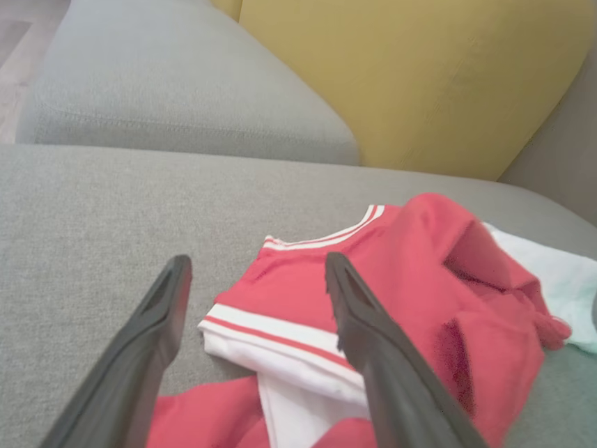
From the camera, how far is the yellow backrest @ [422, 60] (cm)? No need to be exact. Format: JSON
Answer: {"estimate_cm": 59}
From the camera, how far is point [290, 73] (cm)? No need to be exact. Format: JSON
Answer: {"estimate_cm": 83}
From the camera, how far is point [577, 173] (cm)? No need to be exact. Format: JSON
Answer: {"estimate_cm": 69}
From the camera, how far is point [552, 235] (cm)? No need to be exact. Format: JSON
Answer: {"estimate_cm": 45}
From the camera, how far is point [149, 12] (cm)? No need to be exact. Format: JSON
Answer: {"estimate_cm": 82}
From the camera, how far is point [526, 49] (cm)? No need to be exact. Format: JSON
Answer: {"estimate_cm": 56}
